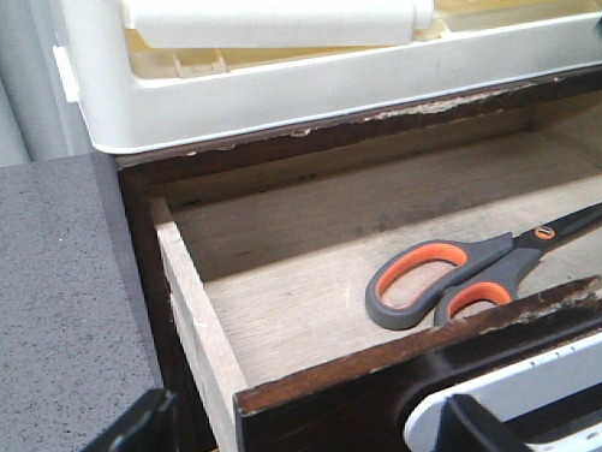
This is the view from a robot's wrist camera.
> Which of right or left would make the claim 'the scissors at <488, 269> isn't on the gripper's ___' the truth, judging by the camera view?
left
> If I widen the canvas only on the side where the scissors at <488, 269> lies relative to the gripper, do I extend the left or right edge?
right
